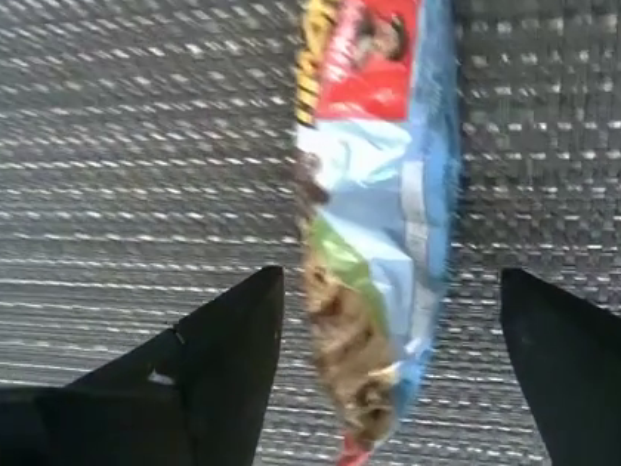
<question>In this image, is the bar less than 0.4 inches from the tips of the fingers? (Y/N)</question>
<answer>N</answer>
